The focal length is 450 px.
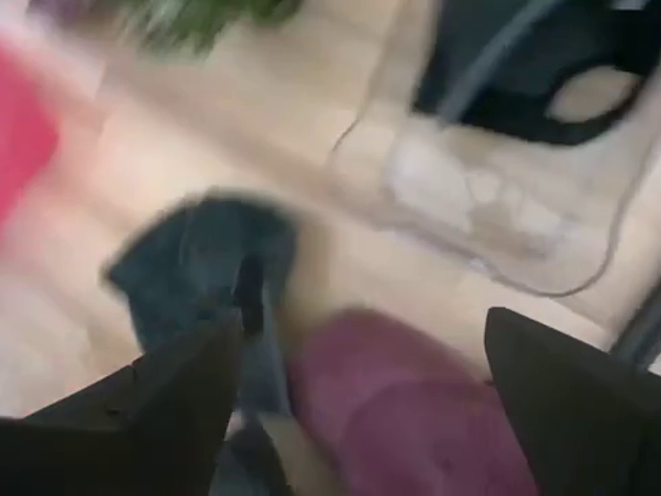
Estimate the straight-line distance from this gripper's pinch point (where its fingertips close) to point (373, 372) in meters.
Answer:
0.250

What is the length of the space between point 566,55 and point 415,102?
11.1 centimetres

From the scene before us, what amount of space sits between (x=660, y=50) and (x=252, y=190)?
1.088 feet

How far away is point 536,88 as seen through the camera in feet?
1.071

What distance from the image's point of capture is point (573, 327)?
33.7 cm

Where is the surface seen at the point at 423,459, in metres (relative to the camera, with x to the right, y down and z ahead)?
(0.068, 0.154, 0.323)

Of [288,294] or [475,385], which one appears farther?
[288,294]

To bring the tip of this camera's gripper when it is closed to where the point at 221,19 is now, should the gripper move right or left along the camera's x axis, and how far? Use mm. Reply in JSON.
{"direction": "left", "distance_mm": 80}

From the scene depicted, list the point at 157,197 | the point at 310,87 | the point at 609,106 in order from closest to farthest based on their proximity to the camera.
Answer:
the point at 609,106 < the point at 310,87 < the point at 157,197

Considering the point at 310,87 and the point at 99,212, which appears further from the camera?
the point at 99,212

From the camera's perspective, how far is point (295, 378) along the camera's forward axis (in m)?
0.371

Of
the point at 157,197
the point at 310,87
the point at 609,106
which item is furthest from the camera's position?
the point at 157,197

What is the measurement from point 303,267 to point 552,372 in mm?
334

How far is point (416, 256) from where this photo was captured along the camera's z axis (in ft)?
1.225

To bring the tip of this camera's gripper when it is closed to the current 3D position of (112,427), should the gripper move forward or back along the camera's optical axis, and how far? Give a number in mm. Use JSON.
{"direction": "back", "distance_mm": 56}

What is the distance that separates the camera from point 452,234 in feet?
1.191

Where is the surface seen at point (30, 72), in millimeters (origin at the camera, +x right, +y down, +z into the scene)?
(-344, -202, 507)

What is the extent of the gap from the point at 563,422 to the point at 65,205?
0.548m

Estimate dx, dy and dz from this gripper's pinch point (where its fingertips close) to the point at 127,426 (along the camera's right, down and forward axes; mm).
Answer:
(-35, 3, -54)

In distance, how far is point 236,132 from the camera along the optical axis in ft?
1.389

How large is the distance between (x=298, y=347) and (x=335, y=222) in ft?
0.372

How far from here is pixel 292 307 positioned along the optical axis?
0.413 m

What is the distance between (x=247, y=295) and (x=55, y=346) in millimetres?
302

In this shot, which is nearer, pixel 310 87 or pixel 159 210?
pixel 310 87

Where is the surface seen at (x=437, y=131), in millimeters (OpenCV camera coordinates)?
(86, -94, 362)

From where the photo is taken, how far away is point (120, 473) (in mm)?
53

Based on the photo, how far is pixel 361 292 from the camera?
391 millimetres
